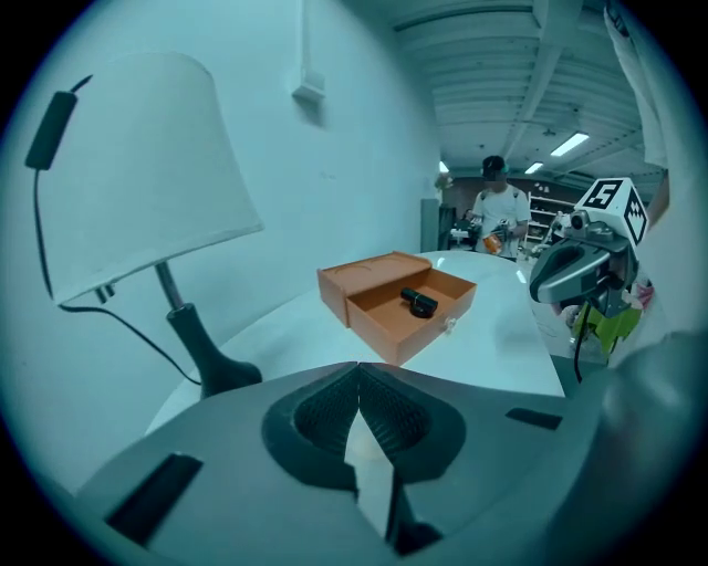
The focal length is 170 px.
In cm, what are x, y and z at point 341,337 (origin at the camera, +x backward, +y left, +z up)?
(-28.3, 2.9, -10.2)

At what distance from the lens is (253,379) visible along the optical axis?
7.52 inches

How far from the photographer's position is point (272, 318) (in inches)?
13.54

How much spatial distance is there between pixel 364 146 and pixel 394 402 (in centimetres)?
74.5

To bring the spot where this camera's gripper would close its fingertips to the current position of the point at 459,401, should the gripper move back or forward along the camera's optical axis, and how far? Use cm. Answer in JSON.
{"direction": "back", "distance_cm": 6.0}

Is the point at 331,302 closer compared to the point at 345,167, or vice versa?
the point at 331,302

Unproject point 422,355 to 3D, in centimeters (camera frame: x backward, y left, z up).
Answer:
(-23.1, -9.7, -11.5)

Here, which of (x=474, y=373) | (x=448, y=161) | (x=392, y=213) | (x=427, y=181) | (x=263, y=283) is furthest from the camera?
(x=448, y=161)

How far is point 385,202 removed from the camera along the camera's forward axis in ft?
2.396

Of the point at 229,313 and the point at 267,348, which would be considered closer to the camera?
the point at 267,348

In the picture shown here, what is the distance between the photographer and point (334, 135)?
1.379 ft

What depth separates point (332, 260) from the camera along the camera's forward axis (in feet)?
1.710

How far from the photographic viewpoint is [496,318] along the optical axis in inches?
10.93

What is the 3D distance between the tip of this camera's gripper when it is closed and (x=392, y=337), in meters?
0.098

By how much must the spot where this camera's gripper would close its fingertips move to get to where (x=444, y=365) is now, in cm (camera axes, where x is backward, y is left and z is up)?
(-9.8, -11.6, -6.9)

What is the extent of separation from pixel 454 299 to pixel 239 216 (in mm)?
412

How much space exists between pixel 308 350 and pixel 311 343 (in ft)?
0.060

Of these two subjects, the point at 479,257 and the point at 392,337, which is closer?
the point at 392,337

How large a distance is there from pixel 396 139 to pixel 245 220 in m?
0.986

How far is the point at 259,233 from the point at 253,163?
15.5 cm

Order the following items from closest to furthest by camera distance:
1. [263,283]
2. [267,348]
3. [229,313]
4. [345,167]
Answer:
1. [267,348]
2. [229,313]
3. [263,283]
4. [345,167]

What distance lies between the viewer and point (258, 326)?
31.9cm

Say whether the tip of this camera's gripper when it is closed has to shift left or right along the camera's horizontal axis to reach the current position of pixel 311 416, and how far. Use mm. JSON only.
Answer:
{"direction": "left", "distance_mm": 28}

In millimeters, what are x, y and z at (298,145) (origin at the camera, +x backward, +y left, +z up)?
(-341, 152, 344)

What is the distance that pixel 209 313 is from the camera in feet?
0.854

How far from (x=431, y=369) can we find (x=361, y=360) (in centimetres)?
10.2

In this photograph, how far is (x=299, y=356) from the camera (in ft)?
0.805
